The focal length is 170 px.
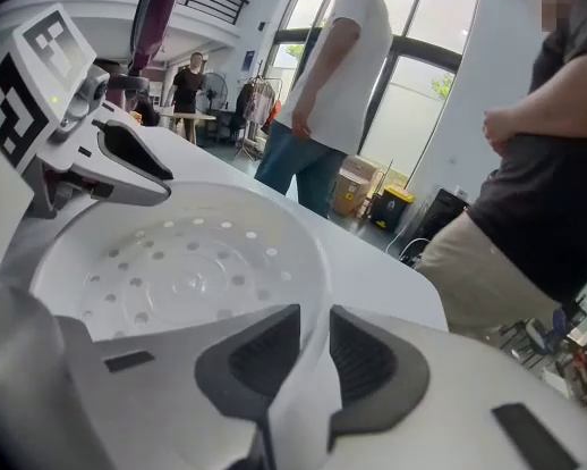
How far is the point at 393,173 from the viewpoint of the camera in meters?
2.17

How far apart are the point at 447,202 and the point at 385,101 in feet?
5.96

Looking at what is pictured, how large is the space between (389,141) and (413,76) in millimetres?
1057

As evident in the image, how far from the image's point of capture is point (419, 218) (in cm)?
143.1

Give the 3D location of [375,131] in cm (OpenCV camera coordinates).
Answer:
(120.0, -156.1, 210.1)

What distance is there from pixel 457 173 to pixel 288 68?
343.8 cm

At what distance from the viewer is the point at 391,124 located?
6.324ft

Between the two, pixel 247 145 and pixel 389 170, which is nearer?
pixel 389 170

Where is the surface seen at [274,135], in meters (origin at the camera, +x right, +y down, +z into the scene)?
(-0.087, -0.412, 0.651)

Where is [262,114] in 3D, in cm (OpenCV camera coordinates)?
(-65.2, -226.0, 280.4)

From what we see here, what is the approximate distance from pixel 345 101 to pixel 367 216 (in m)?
1.80

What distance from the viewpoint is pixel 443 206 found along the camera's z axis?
1168 mm

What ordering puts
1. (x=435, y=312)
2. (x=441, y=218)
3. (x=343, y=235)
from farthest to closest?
(x=441, y=218) → (x=343, y=235) → (x=435, y=312)

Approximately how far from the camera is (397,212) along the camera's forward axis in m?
1.82

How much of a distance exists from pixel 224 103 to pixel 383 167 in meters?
3.62

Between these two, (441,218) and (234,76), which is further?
(234,76)

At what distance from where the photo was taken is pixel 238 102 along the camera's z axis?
2.74 metres

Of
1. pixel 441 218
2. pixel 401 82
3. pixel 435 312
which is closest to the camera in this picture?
pixel 435 312

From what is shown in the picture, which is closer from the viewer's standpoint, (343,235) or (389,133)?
(343,235)

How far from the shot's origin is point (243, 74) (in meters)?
2.73

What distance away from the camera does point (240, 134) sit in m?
3.49

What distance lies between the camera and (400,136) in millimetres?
1921

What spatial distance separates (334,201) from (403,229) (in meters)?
0.94
